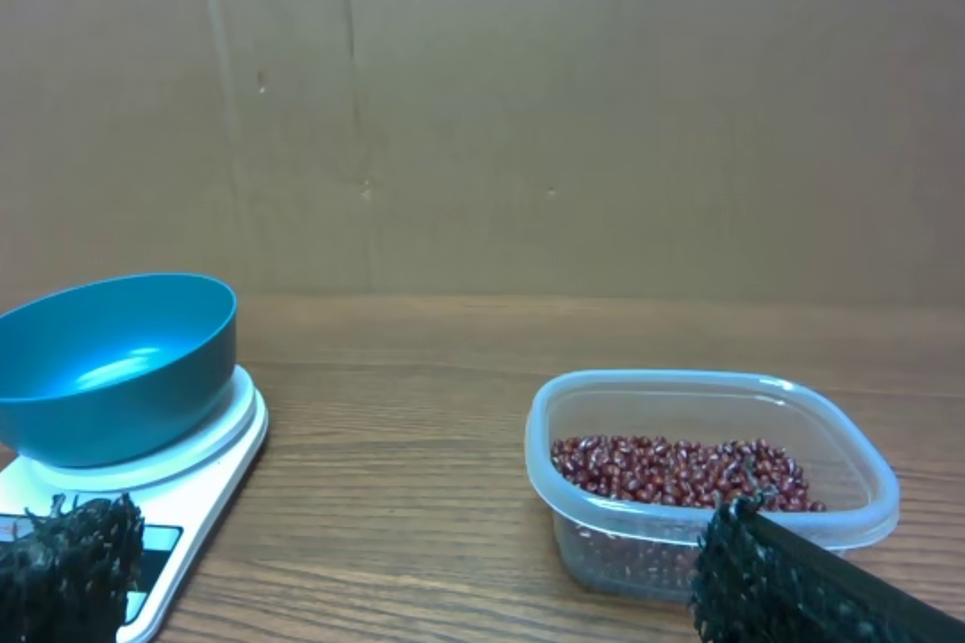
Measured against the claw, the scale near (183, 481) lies left.
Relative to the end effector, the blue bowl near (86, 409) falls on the left.
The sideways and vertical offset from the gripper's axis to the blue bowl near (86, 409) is 0.18 m left and 0.10 m down.
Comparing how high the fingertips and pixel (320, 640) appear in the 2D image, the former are higher.
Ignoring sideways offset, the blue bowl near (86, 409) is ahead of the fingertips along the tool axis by 0.18 m.
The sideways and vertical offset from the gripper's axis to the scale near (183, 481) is 0.15 m left and 0.16 m down.
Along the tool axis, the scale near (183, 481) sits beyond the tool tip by 0.20 m.
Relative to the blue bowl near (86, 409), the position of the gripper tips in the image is lower.
